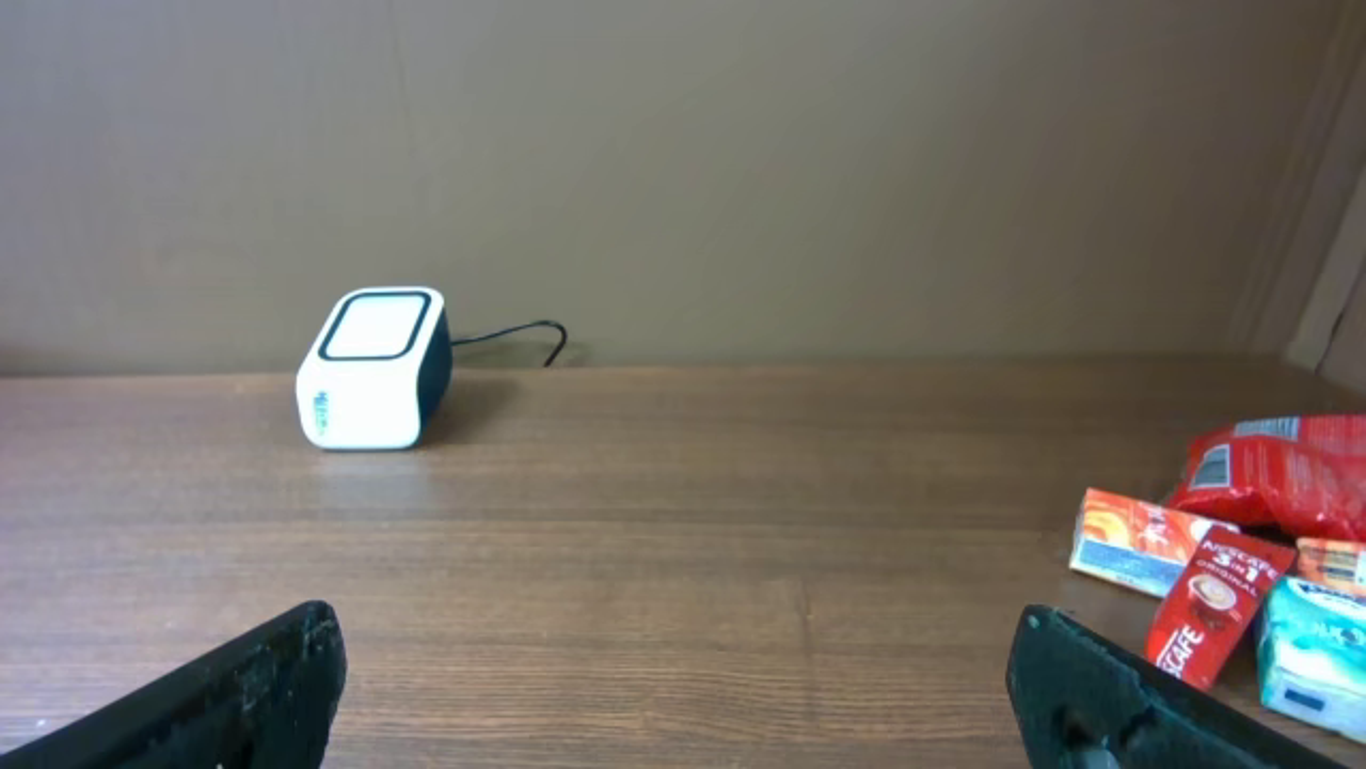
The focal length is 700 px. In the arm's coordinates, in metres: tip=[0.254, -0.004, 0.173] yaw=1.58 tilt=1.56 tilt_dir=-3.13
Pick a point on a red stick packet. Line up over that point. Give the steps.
Red stick packet: at (1234, 567)
Going straight down, the gripper lands: below the picture
Offset right in the picture ≈ 0.263 m
Offset up in the picture ≈ 0.190 m
Picture right, in the arm's axes = (cos(yaw), sin(yaw)) = (cos(1.58), sin(1.58)) = (-0.009, 1.000)
Picture up, in the arm's axes = (-sin(yaw), cos(yaw)) = (-1.000, -0.009)
Move = offset right × picture right + offset up × picture up = 0.263 × (-0.009, 1.000) + 0.190 × (-1.000, -0.009) = (-0.192, 0.261) m
Goal = tip + move = (0.254, -0.004) + (-0.192, 0.261) = (0.062, 0.257) m
Distance to move = √((-0.192)² + 0.261²) = 0.324 m
Lined up already (within 0.02 m)? 0.324 ≥ 0.02, so no
